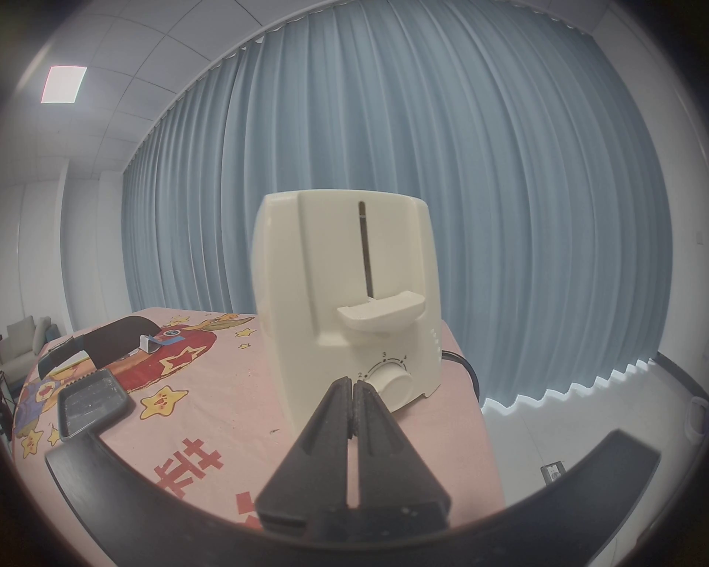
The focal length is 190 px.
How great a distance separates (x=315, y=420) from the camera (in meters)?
0.060

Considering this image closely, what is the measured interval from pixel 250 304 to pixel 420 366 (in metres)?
1.159

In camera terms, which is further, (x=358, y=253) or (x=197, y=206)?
(x=197, y=206)

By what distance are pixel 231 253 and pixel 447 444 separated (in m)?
1.237

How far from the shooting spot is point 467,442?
3.55 inches

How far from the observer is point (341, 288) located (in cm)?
9.9

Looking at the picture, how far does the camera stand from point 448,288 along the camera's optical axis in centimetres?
75.2

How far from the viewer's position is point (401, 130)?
2.228 feet

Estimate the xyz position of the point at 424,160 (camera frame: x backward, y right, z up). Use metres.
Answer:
(-0.697, 0.292, 0.514)

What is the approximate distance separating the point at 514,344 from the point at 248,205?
5.060 ft

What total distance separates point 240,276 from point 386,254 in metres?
1.156

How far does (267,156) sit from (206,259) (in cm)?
77.7

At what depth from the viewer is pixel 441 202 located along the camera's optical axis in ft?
2.307

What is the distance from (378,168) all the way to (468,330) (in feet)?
2.679

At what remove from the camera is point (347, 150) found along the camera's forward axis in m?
0.746

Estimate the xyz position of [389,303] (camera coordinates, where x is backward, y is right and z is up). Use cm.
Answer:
(-10.2, 1.8, -1.1)

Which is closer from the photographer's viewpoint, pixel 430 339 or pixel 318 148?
pixel 430 339

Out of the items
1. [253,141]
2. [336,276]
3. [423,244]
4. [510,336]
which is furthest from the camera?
[253,141]

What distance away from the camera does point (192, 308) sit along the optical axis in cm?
127.4

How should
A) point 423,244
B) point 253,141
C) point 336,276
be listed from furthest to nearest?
point 253,141 → point 423,244 → point 336,276

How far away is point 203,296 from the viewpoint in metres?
1.204

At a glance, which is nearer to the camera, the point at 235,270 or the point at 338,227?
the point at 338,227

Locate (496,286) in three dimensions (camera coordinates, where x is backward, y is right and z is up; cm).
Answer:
(-69.8, 59.3, -1.5)
